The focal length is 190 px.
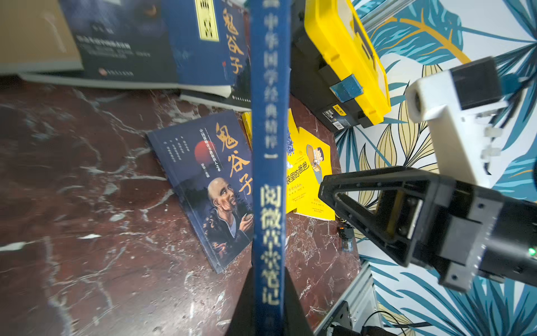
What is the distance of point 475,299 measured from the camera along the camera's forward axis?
1.607 ft

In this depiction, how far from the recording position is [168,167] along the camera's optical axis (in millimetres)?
255

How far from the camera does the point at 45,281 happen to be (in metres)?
0.175

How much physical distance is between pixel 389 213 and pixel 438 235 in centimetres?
4.3

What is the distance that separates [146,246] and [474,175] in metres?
0.326

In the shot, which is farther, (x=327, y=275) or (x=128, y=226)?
(x=327, y=275)

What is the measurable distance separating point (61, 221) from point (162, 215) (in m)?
0.092

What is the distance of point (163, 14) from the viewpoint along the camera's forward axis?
27.1cm

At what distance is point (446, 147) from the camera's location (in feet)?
0.501

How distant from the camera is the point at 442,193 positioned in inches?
4.89

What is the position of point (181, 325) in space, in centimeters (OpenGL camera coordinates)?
(-11.3, -19.1, -24.3)

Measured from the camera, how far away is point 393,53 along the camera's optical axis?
582 mm

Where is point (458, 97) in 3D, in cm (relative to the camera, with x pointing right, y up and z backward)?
(13.9, 4.8, -13.6)

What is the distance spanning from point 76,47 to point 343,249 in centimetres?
65.8

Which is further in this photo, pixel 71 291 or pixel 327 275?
pixel 327 275

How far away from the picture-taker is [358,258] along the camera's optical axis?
625 millimetres

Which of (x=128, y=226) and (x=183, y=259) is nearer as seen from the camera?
(x=128, y=226)
